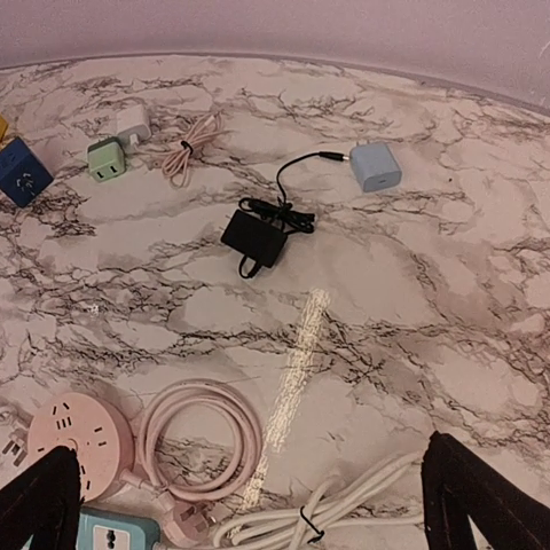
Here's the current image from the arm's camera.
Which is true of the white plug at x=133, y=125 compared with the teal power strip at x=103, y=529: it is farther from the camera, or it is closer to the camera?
farther

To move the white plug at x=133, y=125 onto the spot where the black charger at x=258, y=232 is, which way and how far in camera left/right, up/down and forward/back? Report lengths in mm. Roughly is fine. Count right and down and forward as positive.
[148, 145, -104]

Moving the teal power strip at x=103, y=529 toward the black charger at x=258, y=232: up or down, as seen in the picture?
up

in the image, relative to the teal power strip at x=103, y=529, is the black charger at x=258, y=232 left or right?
right

